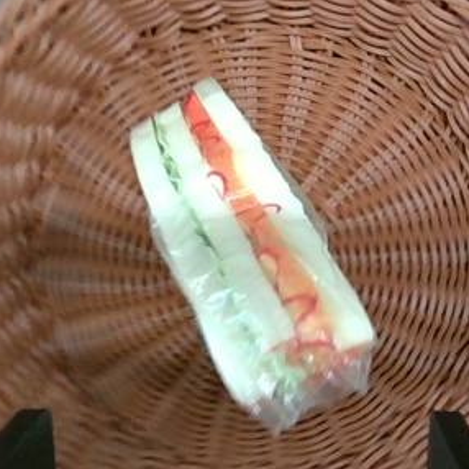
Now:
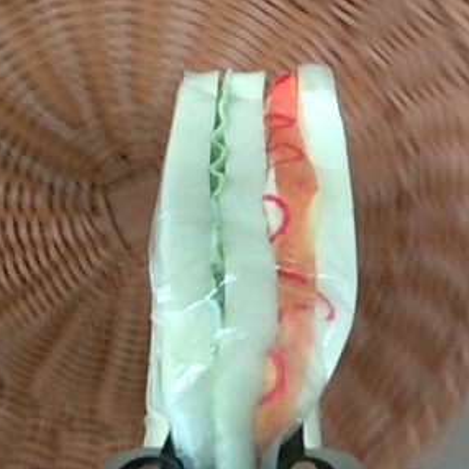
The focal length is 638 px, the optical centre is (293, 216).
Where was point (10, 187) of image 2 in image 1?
[147, 281]
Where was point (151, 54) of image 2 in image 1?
hidden
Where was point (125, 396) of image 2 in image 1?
[290, 434]
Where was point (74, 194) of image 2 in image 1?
hidden
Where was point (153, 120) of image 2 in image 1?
hidden
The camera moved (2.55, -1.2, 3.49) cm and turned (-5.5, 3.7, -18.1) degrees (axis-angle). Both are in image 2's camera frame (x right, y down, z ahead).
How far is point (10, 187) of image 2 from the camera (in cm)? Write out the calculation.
Match in image 1: (147, 281)
Lens distortion: small
Without the rotation = (147, 281) rotated by (5.5, -3.7, 18.1) degrees = (100, 165)
Shift in x = 100 − 10 = 90 px
Pixels from centre = 100 − 293 = -193 px
Depth = (focal length × move right − pixels from centre × move ahead) ÷ shift = (638 × 2.55 − (-193) × 3.49) ÷ 90 = (1626.9 − (-673.57)) ÷ 90 = 2300.47 ÷ 90 = 25.6 cm
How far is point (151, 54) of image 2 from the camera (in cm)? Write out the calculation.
Match in image 1: hidden, so can't triangulate
Estimated depth ≈ 25.7 cm
